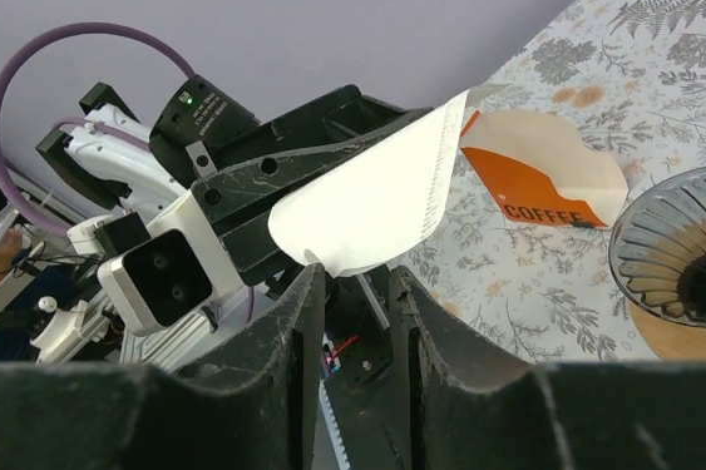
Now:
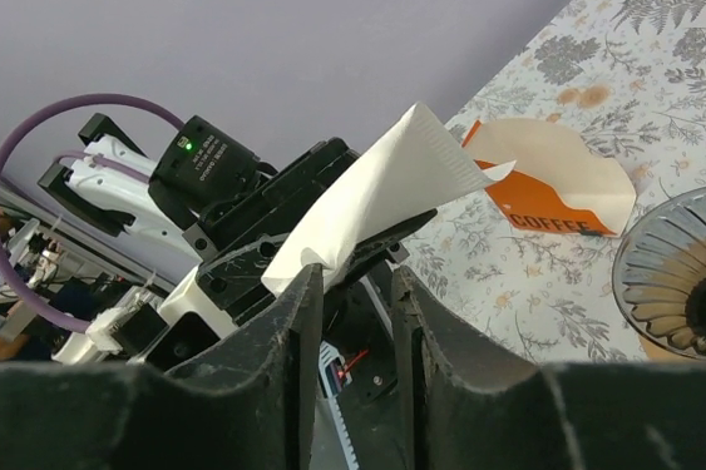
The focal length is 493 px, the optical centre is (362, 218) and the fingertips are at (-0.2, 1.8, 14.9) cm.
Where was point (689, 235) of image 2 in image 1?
[684, 214]
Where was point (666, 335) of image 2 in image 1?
[660, 305]
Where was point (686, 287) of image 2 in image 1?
[679, 266]
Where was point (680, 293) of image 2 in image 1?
[673, 272]
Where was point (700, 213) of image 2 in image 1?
[695, 194]
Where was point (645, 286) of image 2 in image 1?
[640, 262]
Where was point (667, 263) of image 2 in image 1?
[662, 242]
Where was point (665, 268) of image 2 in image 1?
[660, 247]
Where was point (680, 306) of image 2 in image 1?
[672, 283]
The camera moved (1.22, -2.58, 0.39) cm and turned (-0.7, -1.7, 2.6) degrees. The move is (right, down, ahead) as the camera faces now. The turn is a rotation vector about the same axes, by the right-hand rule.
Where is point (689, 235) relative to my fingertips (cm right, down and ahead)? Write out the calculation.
In image 1: (684, 214)
Lens distortion: small
Without the rotation = (684, 214) rotated by (0.7, 1.7, -2.6) degrees = (705, 193)
Parallax in y = 193 - 235 = -42 px
Pixels from centre = 193 - 218 = -25 px
Depth = (focal length * move down - pixels from centre * move ahead) / parallax = (493 * (-2.58) - (-25) * 0.39) / (-42) = (-1271.94 - (-9.75)) / (-42) = -1262.19 / (-42) = 30.1 cm
Right of the camera ~ 20.2 cm
Down from the camera ~ 1.0 cm
Offset = (right, down, depth) - fingertips = (20.2, 1.0, 30.1) - (-0.2, 1.8, 14.9) = (20.4, -0.8, 15.2) cm
Between the fingers? no
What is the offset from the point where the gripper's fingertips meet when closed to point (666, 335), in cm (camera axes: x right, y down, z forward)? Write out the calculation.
In image 1: (660, 305)
Lens distortion: small
Without the rotation = (660, 305) rotated by (0.7, 1.7, -2.6) degrees = (683, 286)
Parallax in y = 286 - 335 = -49 px
Pixels from centre = 286 - 218 = 68 px
Depth = (focal length * move down - pixels from centre * move ahead) / parallax = (493 * (-2.58) - 68 * 0.39) / (-49) = (-1271.94 - 26.52) / (-49) = -1298.46 / (-49) = 26.5 cm
Right of the camera ~ 16.5 cm
Down from the camera ~ 6.4 cm
Offset = (right, down, depth) - fingertips = (16.5, 6.4, 26.5) - (-0.2, 1.8, 14.9) = (16.7, 4.6, 11.6) cm
Between the fingers? no
